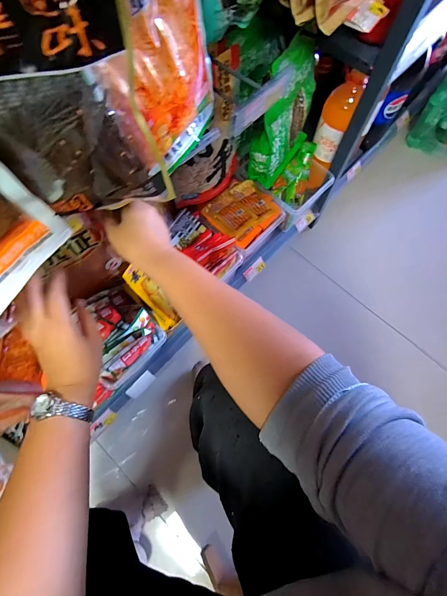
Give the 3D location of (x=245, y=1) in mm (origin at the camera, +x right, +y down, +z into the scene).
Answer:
(25, -333, 335)

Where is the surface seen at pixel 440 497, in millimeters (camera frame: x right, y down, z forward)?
(131, 121, 181)

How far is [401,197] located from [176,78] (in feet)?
4.44

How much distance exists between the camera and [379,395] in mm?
258

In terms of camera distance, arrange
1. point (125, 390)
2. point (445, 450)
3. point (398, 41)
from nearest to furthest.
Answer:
point (445, 450), point (398, 41), point (125, 390)

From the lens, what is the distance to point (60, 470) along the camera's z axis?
0.962 ft

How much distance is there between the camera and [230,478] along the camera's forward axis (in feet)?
1.18

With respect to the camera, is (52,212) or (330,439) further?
(52,212)

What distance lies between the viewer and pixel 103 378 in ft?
1.99

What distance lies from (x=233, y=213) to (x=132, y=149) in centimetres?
44.6

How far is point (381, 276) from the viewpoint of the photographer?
1724 mm

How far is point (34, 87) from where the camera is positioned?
0.21 m

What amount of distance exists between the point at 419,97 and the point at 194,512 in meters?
1.42

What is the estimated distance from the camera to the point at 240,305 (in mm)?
308

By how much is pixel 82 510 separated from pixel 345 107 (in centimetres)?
81.8

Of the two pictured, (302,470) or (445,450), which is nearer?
(445,450)

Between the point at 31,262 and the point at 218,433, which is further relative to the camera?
the point at 218,433

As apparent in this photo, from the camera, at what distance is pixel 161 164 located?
28.7 centimetres

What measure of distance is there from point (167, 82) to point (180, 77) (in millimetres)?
20

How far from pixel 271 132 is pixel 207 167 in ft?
0.45

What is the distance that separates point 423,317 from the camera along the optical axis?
1.75 m

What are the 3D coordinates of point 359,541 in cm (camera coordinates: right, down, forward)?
(9.8, 17.6, 21.6)

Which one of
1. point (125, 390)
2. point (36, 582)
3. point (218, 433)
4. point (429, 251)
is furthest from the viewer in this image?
point (429, 251)
